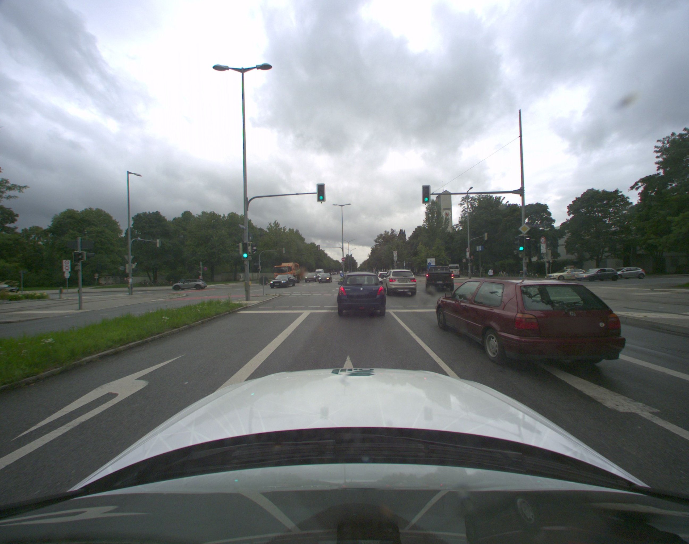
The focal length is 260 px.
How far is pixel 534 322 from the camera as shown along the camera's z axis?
348 centimetres

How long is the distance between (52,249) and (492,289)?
8210cm

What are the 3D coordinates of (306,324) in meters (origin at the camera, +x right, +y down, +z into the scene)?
(-1.22, 1.55, 7.45)

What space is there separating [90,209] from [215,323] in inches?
3060

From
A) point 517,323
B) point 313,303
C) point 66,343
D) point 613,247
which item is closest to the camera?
point 517,323

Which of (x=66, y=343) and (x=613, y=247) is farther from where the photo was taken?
(x=613, y=247)

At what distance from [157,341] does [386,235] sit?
66179mm

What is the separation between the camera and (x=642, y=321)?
6.95m

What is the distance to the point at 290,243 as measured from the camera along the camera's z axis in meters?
53.9

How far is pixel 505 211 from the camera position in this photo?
46.5m

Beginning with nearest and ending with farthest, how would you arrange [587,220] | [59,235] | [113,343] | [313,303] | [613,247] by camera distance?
[113,343] < [313,303] < [613,247] < [587,220] < [59,235]

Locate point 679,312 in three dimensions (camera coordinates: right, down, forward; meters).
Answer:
(10.68, 1.34, 8.34)

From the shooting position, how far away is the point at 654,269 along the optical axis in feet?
139

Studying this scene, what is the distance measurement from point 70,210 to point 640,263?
109834 millimetres

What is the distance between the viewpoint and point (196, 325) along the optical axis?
749 centimetres

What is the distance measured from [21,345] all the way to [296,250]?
190 ft

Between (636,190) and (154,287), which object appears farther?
(154,287)

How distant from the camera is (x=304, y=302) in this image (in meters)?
13.1

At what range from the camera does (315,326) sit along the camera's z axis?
723cm

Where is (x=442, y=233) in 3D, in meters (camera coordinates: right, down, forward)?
(25.41, -9.86, 70.50)

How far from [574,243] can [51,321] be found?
2204 inches

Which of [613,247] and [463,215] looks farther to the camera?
[463,215]

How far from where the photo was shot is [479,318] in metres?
4.68
